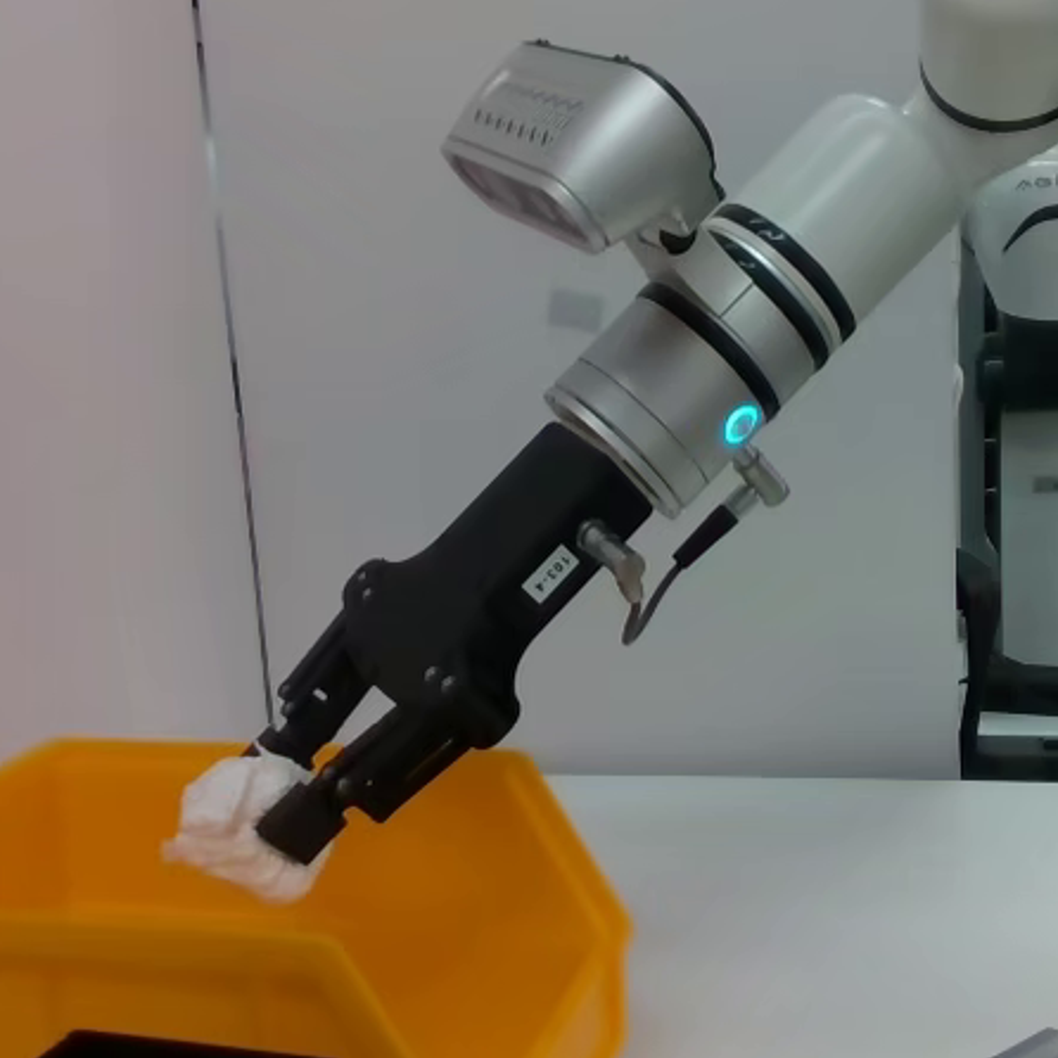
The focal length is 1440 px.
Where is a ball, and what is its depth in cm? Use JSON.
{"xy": [247, 814], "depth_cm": 44.4}
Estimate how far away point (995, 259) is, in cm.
226.0
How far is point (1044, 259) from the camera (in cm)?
222.6
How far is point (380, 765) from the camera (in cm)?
44.4
